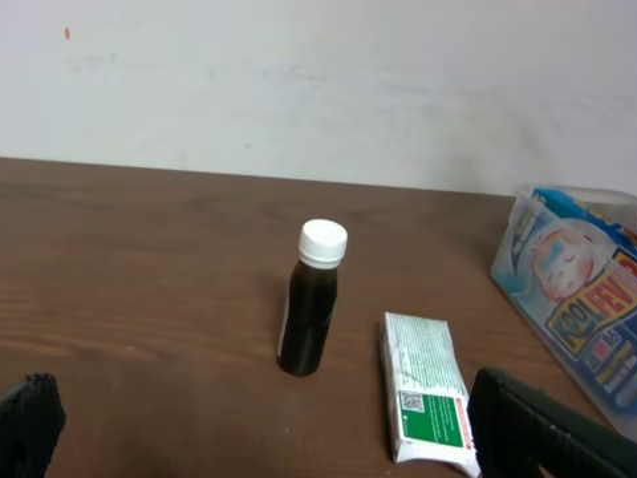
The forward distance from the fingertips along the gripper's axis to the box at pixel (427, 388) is 13.5cm.
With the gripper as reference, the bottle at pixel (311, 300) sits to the right.
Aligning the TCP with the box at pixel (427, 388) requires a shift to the right.
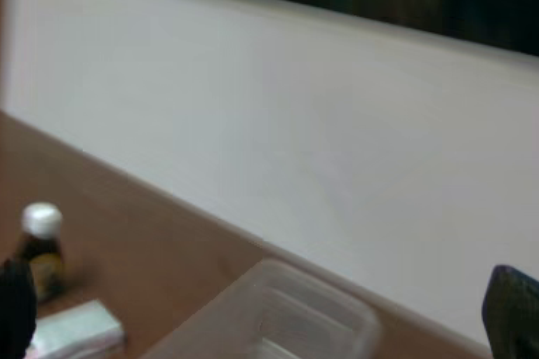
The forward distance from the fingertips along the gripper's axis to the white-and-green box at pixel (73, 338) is 23.7cm.
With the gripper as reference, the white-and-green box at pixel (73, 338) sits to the left.
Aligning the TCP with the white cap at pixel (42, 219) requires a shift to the left.
